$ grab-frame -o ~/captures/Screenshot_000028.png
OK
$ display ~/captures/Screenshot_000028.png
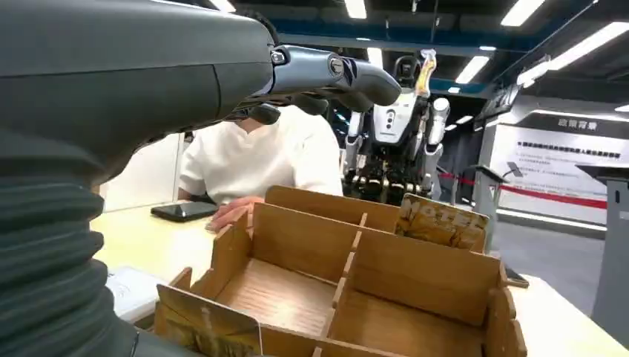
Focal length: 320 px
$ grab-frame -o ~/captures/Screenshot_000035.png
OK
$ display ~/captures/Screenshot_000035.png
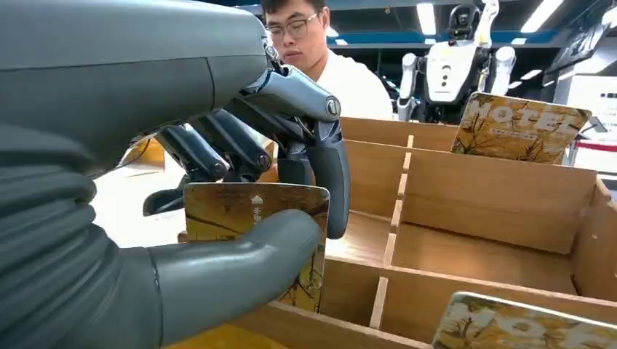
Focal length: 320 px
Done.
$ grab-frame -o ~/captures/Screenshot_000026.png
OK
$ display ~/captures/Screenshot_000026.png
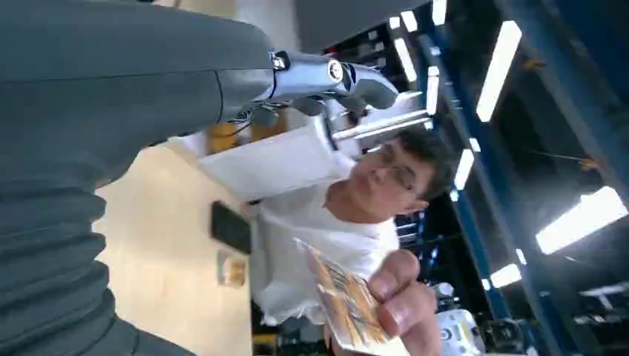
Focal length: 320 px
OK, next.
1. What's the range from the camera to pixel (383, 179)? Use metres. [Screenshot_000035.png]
0.234
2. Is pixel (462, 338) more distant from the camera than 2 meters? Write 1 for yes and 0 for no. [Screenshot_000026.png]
0
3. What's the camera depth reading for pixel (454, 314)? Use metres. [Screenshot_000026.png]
1.490
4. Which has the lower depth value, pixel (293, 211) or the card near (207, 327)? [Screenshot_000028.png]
card near (207, 327)
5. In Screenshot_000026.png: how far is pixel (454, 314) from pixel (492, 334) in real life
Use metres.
0.203
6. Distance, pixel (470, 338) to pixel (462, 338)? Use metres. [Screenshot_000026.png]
0.036
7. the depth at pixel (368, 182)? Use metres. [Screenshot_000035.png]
0.239
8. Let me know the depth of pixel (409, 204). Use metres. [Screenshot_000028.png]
0.214
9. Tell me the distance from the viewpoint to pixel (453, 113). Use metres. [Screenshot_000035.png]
1.690
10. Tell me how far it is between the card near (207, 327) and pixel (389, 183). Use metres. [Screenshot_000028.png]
1.821
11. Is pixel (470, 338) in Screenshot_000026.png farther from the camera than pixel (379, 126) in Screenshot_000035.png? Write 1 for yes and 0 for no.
1
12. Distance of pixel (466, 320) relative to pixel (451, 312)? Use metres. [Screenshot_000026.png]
0.070
